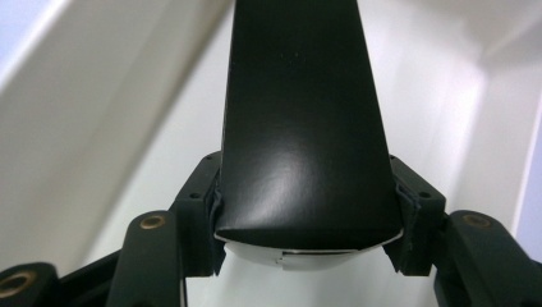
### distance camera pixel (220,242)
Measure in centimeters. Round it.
~8 cm.

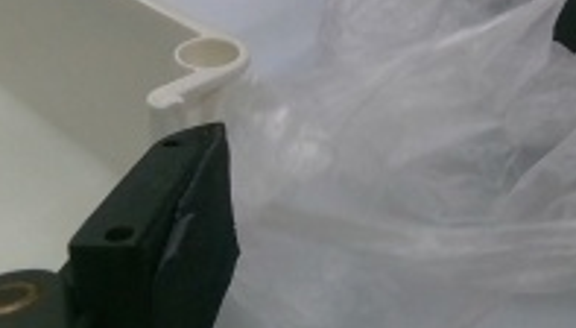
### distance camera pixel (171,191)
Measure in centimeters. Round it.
~8 cm.

